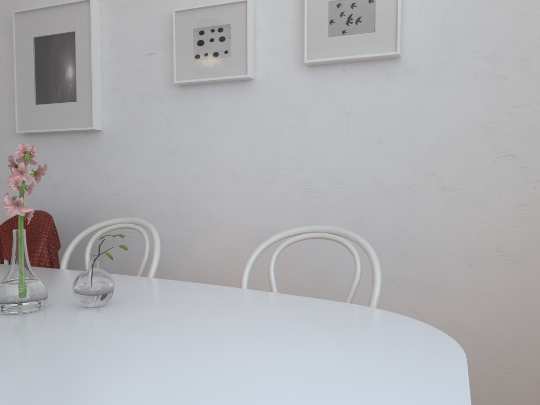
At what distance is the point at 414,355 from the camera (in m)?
0.72

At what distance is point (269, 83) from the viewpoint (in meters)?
1.67

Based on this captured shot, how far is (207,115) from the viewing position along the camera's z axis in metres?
1.76

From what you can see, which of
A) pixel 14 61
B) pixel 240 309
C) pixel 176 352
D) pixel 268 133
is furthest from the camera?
pixel 14 61

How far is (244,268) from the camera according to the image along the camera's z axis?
1.30 m

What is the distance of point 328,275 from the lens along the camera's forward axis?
1628mm

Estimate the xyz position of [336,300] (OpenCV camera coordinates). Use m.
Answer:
(0.23, 0.31, 1.62)

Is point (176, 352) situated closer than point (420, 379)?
No

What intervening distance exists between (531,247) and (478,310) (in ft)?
0.82

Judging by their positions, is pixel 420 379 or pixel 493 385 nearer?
pixel 420 379

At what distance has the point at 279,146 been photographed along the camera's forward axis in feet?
5.48

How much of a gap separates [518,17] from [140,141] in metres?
1.38

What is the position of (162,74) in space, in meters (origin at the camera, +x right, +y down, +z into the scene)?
(-0.42, -0.53, 1.83)

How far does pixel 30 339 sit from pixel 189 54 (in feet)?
4.06

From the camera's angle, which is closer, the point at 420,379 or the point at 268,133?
the point at 420,379

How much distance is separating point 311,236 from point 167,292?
1.36 feet

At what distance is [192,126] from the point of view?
70.5 inches

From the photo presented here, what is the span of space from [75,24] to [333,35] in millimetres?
1086

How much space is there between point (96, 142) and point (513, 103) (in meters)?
1.56

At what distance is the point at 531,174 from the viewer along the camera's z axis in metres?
1.39

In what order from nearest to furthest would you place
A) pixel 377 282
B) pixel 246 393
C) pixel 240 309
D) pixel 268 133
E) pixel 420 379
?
pixel 246 393 < pixel 420 379 < pixel 240 309 < pixel 377 282 < pixel 268 133

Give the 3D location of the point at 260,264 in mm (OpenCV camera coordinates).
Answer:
(-36, 200, 1719)

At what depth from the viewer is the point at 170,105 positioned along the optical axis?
1820 millimetres
